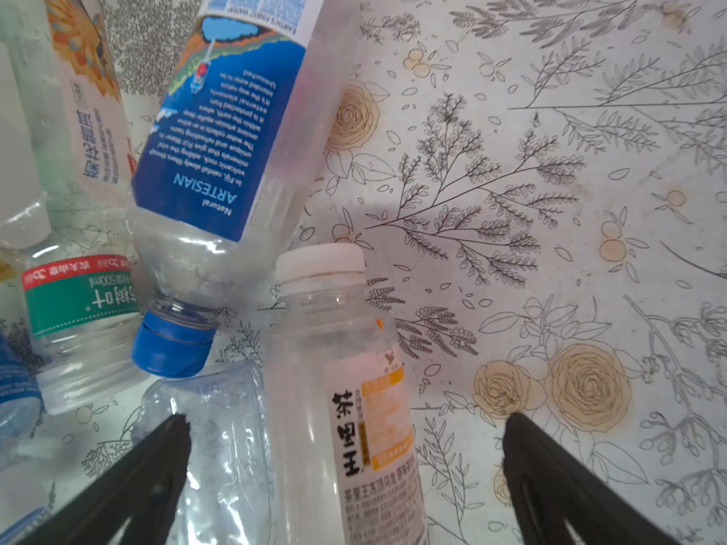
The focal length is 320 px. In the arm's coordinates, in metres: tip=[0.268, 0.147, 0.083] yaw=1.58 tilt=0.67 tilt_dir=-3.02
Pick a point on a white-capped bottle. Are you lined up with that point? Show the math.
White-capped bottle: pixel (330, 368)
Going straight down, the gripper lands at: (346, 419)
Error right in the picture ≈ -0.006 m
Error up in the picture ≈ 0.016 m
Picture right, in the arm's axes = (cos(yaw), sin(yaw)) = (cos(1.58), sin(1.58)) = (-0.009, 1.000)
Picture up, in the arm's axes = (-sin(yaw), cos(yaw)) = (-1.000, -0.009)
Move = error right · picture right + error up · picture up = -0.006 · (-0.009, 1.000) + 0.016 · (-1.000, -0.009) = (-0.016, -0.006) m
Target = tip + move = (0.268, 0.147) + (-0.016, -0.006) = (0.252, 0.141) m
Length of the move = √((-0.016)² + (-0.006)²) = 0.017 m
Lined up (within 0.02 m)? 0.017 < 0.02, so yes
